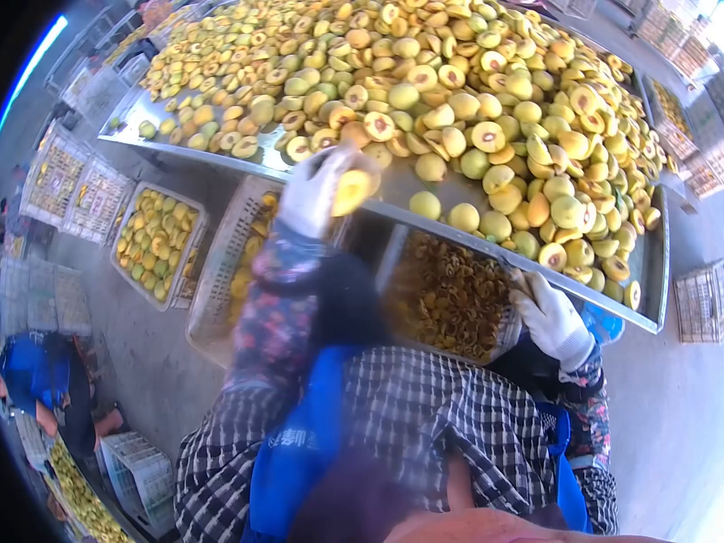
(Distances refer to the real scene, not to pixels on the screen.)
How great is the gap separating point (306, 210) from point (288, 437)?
20.3 cm

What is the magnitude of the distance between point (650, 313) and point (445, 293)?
1.760 feet

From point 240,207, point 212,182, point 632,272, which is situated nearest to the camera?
point 632,272

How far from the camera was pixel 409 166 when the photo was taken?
52.0 centimetres

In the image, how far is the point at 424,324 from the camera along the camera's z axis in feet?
2.161

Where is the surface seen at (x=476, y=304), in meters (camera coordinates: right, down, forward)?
(0.298, 0.086, 0.686)

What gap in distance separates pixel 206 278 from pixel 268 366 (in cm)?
55.5

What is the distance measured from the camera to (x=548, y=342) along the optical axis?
10.73 inches

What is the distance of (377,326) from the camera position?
1.653 ft

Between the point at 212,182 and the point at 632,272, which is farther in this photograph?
the point at 212,182

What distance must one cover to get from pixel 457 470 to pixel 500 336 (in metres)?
0.517

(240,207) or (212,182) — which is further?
(212,182)

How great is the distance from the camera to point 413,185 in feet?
1.704

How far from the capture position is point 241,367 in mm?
316

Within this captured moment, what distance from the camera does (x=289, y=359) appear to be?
13.22 inches

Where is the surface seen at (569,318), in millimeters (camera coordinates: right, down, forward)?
(251, 57, 267)

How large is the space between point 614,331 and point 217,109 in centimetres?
130.7

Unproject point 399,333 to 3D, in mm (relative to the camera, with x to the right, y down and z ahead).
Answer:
(86, 146, 635)

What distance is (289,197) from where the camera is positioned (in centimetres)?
27.2

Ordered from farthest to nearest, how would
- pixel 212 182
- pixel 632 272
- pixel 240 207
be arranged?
pixel 212 182, pixel 240 207, pixel 632 272

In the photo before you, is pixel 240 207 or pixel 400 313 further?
pixel 240 207

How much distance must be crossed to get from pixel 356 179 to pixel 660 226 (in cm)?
74.9

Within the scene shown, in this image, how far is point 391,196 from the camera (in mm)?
541
